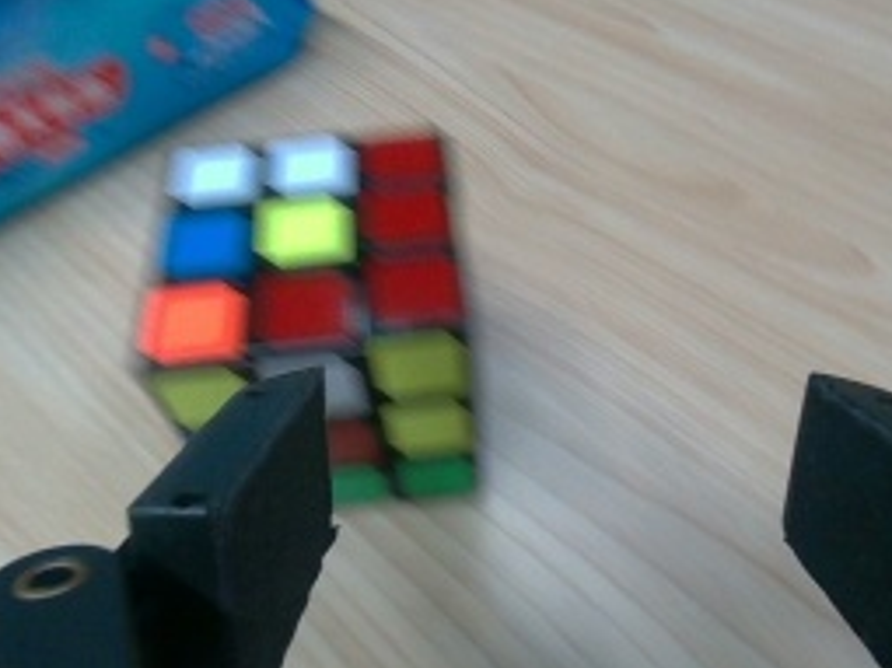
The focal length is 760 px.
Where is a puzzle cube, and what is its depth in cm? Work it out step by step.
Pixel: (309, 271)
Edges: (140, 331), (465, 309)
Apparent size = √((465 − 140)² + (331 − 309)²) = 326 px
Actual size ≈ 5.1 cm
Depth = focal length × actual size / apparent size = 760 × 5.1 / 326 = 11.9 cm
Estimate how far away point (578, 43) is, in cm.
27.4
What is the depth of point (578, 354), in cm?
19.1
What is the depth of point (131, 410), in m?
0.185
